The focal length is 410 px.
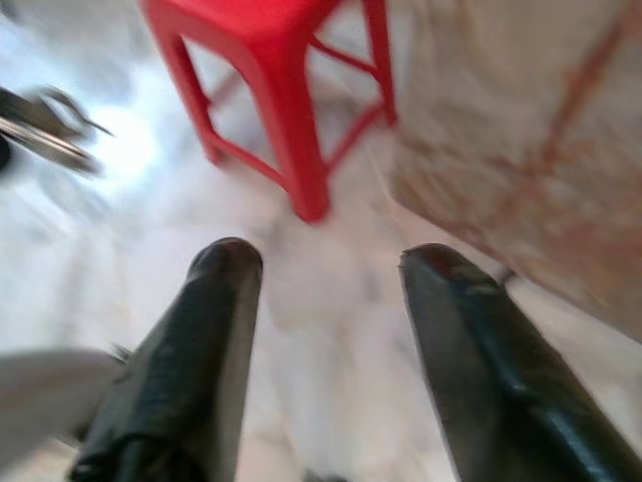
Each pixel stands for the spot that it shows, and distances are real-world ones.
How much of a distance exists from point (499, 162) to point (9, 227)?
115.3 cm

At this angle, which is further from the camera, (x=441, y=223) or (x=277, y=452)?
(x=277, y=452)

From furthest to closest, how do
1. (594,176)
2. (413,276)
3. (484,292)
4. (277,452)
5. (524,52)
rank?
(277,452) > (594,176) > (524,52) > (413,276) > (484,292)

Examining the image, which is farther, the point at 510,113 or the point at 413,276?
the point at 510,113

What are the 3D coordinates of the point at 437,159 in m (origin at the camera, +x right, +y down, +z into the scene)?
(0.139, -0.089, 0.473)

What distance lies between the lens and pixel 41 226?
1.001 metres

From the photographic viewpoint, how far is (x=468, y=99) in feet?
1.219

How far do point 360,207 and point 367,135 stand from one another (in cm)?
19.3

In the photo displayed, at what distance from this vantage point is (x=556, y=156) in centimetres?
35.4

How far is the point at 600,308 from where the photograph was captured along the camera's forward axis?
0.489 m

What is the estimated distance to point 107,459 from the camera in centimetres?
6.1

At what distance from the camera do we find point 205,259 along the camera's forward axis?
3.53 inches

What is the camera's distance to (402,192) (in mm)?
594

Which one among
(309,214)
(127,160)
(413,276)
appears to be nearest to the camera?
(413,276)

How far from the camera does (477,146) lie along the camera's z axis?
41.1 cm

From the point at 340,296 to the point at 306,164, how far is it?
0.937ft

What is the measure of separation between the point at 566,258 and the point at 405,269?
441mm

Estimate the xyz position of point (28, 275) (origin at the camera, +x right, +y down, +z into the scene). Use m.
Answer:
(-0.696, 0.099, 0.949)

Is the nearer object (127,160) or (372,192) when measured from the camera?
(372,192)

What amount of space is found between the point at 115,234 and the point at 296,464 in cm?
64.9

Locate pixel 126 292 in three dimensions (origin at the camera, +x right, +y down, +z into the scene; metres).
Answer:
(-0.426, 0.129, 0.879)

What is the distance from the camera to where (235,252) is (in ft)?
0.294

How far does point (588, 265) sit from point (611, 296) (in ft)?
0.178
